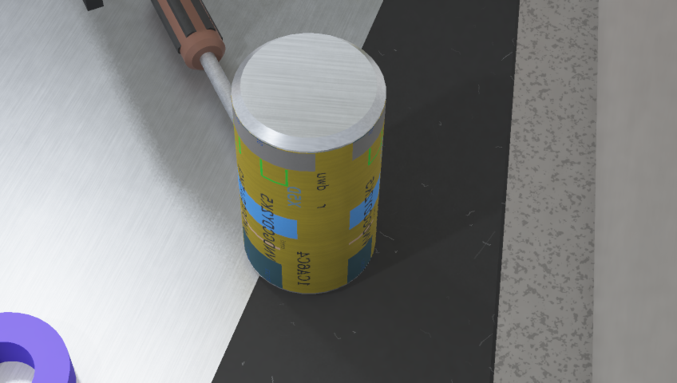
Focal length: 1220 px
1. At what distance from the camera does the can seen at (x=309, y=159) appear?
~50.6cm.
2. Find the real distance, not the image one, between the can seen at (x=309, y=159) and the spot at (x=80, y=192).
~17.6cm.
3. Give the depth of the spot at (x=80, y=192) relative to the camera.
~63.2cm.
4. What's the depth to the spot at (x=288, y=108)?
~50.9cm.
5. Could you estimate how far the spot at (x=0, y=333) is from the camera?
~56.2cm.
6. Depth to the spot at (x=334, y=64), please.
~52.4cm.
